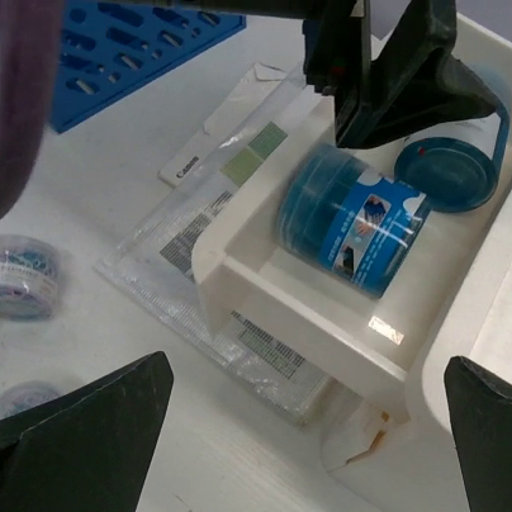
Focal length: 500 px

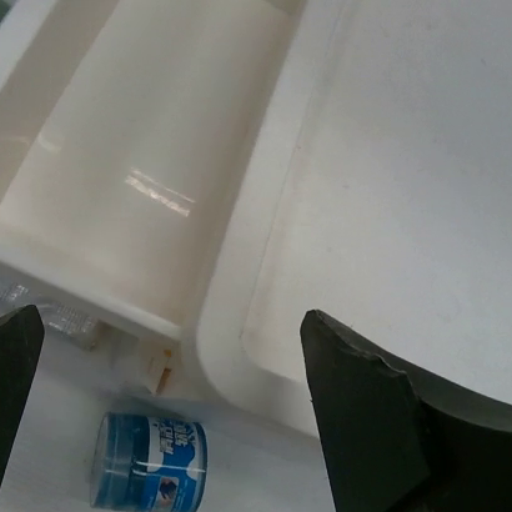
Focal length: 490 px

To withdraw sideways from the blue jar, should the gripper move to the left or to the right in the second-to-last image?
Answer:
left
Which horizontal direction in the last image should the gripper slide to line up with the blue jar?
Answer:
left
